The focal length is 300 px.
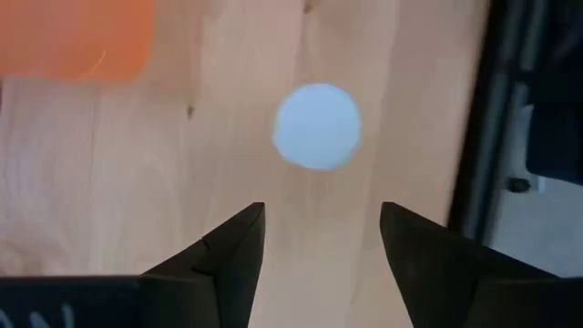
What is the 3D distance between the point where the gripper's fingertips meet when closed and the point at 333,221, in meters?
0.054

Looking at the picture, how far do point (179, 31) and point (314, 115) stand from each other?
95 millimetres

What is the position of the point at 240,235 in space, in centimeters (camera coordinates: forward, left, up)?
(7.7, 1.4, -1.8)

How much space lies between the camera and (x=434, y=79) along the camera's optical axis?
0.156 metres

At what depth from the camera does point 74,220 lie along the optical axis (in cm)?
15.0

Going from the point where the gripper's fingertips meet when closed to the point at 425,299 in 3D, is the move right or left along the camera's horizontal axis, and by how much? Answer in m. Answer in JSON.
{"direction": "right", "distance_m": 0.024}

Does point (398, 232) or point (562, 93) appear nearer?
point (398, 232)

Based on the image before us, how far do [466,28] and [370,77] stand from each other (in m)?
0.058

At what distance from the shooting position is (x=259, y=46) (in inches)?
5.74

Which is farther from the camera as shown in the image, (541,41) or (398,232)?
(541,41)

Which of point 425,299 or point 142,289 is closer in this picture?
point 142,289

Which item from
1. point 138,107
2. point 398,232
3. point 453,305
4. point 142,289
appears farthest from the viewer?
point 138,107

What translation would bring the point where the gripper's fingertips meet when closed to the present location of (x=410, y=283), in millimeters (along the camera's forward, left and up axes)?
(-27, -23, -14)

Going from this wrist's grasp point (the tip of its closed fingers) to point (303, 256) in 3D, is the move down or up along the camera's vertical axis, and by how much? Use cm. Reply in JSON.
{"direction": "down", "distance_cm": 3.0}

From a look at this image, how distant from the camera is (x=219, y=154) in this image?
0.497 ft

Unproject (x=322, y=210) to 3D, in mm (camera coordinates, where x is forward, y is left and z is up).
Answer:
(160, -16, -24)

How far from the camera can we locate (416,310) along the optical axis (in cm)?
8.0

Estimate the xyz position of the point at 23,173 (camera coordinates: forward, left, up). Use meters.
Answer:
(0.145, 0.134, -0.003)

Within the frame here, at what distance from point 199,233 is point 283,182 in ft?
0.171

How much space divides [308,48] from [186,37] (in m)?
0.060

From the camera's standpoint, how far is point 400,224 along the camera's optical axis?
0.087 meters

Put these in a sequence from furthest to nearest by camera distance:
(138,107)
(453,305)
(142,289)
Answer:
(138,107) → (453,305) → (142,289)

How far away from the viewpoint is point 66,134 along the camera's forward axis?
0.144m

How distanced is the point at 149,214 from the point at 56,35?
0.313ft

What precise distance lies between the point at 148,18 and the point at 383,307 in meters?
0.197

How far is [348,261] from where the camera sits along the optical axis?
0.164m

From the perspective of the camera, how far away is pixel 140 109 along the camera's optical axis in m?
0.145
